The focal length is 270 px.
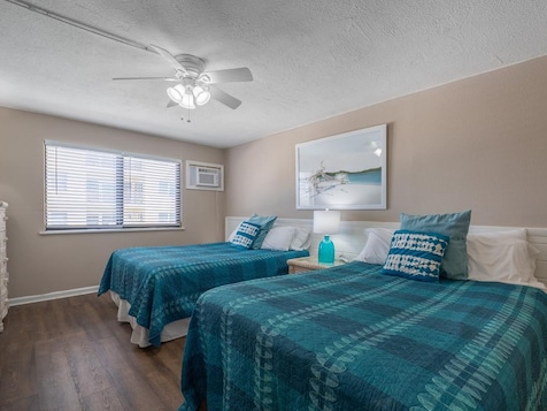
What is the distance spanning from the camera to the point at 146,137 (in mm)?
4289

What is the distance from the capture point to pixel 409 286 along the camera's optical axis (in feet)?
5.58

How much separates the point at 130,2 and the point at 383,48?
166cm

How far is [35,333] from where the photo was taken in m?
2.49

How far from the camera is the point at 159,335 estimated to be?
220 centimetres

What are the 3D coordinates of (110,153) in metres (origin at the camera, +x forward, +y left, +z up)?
(3.99, 2.32, 0.73)

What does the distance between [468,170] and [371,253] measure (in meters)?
1.11

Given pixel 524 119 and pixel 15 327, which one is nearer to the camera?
pixel 524 119

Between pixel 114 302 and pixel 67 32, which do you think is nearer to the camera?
pixel 67 32

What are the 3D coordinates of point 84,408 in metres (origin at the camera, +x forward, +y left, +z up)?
(1.57, 1.10, -1.19)

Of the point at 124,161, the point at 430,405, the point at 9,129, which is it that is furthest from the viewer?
the point at 124,161

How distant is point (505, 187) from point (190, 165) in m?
4.21

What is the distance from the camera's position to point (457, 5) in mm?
1596

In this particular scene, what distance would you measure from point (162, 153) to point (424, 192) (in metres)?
3.78

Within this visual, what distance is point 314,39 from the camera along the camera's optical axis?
1941 mm

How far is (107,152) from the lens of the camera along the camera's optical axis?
396cm

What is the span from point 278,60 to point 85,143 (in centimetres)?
299

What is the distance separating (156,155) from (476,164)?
4.15 metres

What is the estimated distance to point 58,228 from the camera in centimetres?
356

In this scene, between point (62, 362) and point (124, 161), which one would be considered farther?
point (124, 161)

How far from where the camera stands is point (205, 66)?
225 cm

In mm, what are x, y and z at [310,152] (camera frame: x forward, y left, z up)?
(3637, -500, 685)

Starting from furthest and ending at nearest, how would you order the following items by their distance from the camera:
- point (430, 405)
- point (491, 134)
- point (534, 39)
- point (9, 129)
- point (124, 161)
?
point (124, 161) > point (9, 129) > point (491, 134) > point (534, 39) > point (430, 405)
